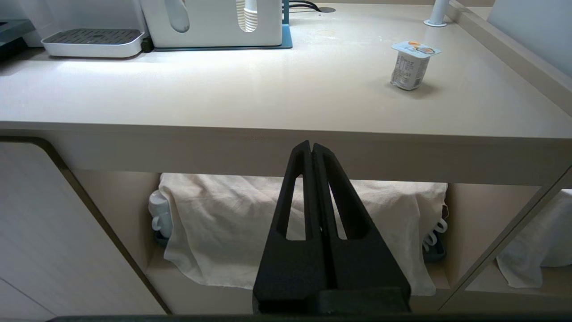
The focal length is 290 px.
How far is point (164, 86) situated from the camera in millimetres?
503

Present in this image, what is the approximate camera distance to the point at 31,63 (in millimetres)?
575

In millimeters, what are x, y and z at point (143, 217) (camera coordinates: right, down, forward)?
(-369, 135, 745)

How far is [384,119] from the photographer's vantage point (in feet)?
1.409

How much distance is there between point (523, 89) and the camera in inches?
19.54

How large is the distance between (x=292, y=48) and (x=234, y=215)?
427 mm

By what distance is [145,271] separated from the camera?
775 millimetres

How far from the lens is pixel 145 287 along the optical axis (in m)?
0.792

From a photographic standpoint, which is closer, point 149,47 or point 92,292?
point 149,47

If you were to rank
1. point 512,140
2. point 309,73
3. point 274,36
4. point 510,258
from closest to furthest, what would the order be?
point 512,140 → point 309,73 → point 274,36 → point 510,258

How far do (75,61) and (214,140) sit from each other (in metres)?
0.396

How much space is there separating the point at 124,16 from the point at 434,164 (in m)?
0.681

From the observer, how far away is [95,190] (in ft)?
1.870

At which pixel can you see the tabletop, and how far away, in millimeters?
(286, 103), 461 millimeters

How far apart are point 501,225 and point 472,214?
92 mm

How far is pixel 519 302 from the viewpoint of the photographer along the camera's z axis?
0.775 m

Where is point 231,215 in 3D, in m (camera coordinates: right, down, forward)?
(-0.142, 0.132, 0.749)

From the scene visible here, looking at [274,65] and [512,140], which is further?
[274,65]
